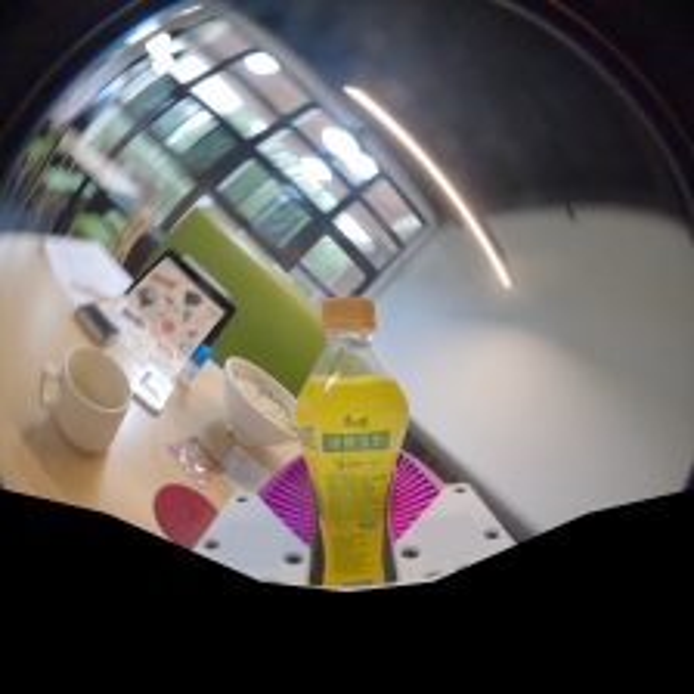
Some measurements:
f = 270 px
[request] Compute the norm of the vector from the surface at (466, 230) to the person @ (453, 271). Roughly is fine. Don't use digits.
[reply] not in this picture
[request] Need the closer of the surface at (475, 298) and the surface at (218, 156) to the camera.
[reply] the surface at (475, 298)
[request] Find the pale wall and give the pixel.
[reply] (543, 295)
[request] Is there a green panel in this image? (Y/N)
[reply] Y
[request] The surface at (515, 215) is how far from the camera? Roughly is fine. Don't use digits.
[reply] six feet
